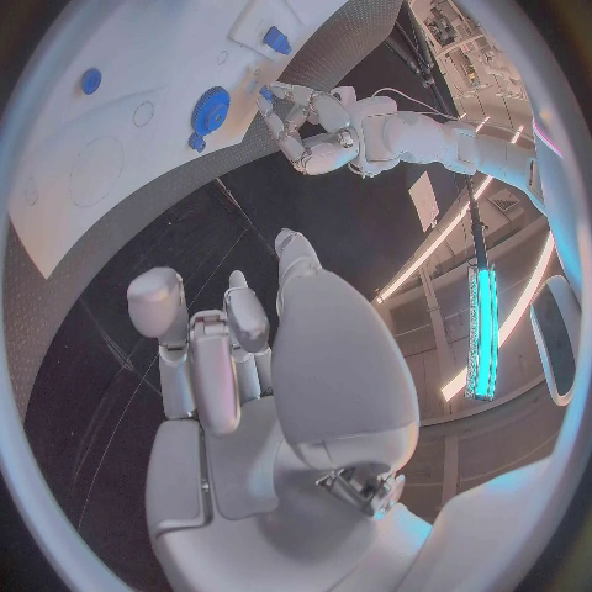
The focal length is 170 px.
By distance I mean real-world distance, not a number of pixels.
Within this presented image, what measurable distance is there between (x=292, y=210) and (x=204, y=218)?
50.0 cm

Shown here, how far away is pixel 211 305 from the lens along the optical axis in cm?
74.1

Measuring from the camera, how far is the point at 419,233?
0.933 meters

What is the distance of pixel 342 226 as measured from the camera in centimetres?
96.3

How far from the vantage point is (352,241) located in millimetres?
999

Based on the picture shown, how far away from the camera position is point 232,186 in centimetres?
89.5

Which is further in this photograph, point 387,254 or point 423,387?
point 423,387

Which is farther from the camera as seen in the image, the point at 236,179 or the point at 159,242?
the point at 236,179

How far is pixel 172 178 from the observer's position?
19.6cm

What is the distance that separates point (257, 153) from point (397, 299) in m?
3.054

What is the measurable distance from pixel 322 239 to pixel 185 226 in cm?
77.4

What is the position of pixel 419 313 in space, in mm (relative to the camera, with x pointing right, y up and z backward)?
(2188, -253, -2306)

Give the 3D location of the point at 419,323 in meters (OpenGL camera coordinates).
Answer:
(2.160, -0.382, -2.266)

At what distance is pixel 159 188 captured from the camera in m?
0.184

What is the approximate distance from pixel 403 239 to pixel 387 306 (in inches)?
86.67

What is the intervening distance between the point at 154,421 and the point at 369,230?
1375mm

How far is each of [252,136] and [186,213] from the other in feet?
1.754

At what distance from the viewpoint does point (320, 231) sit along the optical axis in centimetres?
98.0

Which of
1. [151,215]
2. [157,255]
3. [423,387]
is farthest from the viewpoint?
[423,387]

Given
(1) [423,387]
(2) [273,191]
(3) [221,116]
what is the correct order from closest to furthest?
(3) [221,116] < (2) [273,191] < (1) [423,387]

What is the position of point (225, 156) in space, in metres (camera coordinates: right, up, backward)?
(-0.142, 0.242, -0.296)

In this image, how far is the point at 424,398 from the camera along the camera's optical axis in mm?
1801
